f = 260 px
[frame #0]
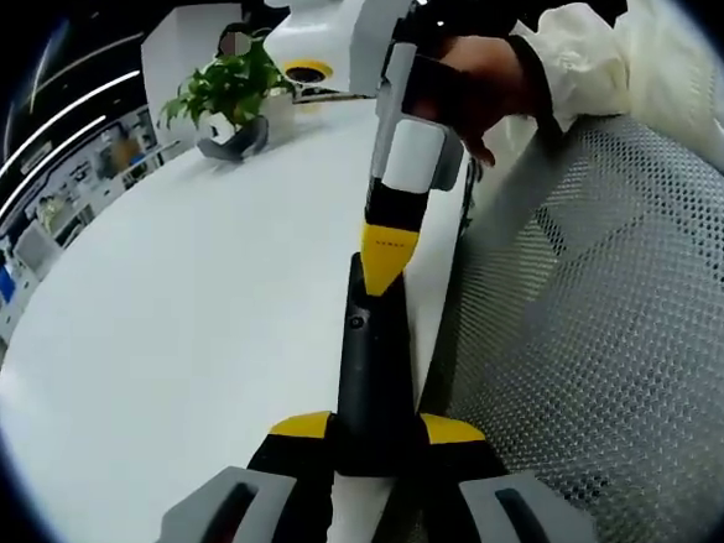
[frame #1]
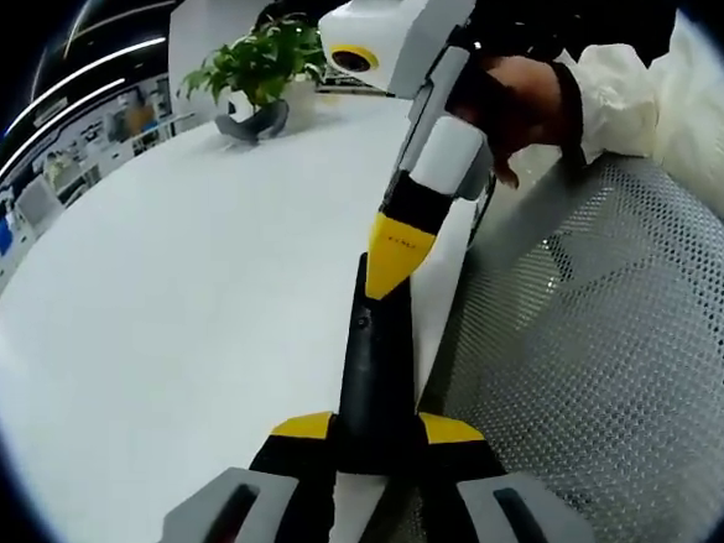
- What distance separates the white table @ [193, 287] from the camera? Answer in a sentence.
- The z-distance from the camera to the white table @ [193, 287] is 19cm.
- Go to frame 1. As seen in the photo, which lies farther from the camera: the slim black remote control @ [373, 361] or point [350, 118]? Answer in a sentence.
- In terms of distance to the camera, between the slim black remote control @ [373, 361] and point [350, 118] the larger belongs to point [350, 118].
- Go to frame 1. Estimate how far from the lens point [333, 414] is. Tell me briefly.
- Looking through the camera, point [333, 414] is about 10cm away.
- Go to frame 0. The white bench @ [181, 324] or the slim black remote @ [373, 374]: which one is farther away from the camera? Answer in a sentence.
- When the white bench @ [181, 324] and the slim black remote @ [373, 374] are compared by camera distance, the farther is the white bench.
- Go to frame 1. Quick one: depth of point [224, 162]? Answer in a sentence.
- Seen from the camera, point [224, 162] lies at a depth of 41cm.
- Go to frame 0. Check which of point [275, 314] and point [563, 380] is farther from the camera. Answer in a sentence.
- Of the pair point [275, 314] and point [563, 380], the one farther out is point [275, 314].
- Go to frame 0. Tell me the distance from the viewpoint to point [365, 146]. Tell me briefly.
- Point [365, 146] sits 46cm from the camera.
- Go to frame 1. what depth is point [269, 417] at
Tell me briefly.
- The range from the camera to point [269, 417] is 12cm.
